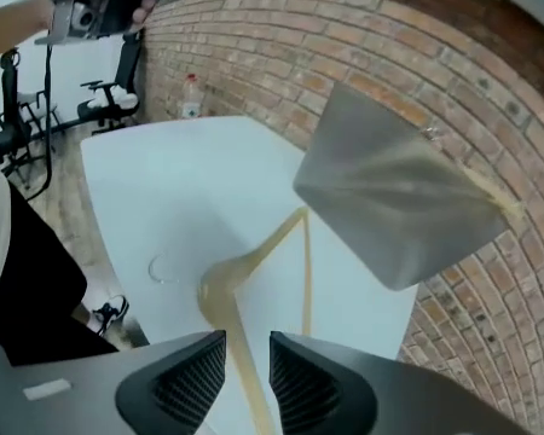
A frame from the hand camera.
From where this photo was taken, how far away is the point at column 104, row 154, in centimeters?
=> 31.7 cm
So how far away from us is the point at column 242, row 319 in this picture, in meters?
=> 0.199 m
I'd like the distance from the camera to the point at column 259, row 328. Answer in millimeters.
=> 199 mm
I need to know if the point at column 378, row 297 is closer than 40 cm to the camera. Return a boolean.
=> true
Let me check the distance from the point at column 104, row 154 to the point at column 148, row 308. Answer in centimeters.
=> 38.4 cm
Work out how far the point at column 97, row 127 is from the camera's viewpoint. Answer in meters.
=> 1.348 m
